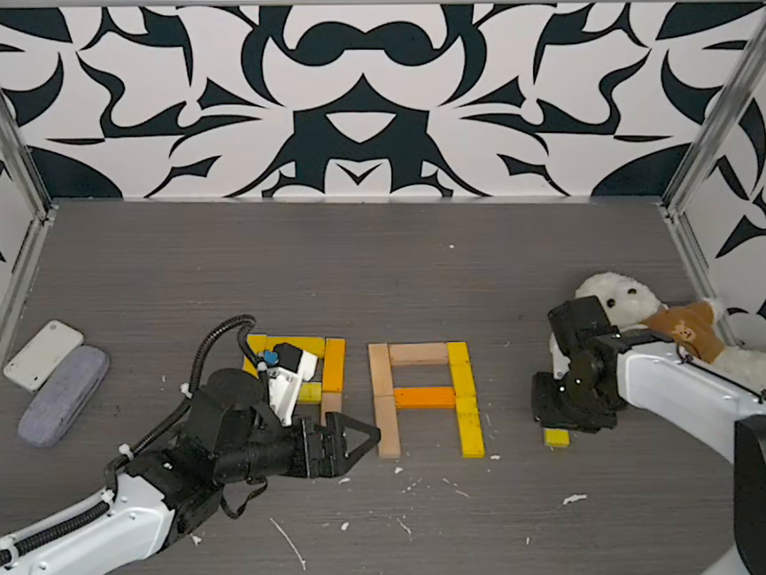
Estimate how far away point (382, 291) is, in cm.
110.6
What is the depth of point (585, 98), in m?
1.121
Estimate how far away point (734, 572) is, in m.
0.552
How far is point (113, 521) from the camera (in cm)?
54.9
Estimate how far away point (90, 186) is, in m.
1.252
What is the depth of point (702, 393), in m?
0.568
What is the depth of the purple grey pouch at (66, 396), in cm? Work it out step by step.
Actual size ~ 16.3 cm
Endpoints: (31, 445), (102, 348)
Size in pixels = sqrt((102 - 31)**2 + (445 - 348)**2) = 120 px
Focal length ~ 670 px
Depth = focal length * actual size / size in pixels = 670 * 16.3 / 120 = 91.0 cm
